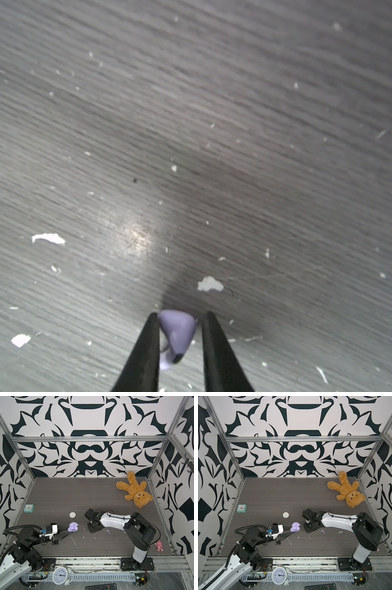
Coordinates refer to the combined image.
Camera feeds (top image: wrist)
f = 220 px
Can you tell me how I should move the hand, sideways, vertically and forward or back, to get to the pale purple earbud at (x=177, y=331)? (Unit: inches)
Left: 0.0 in, down: 0.0 in and back: 0.1 in.
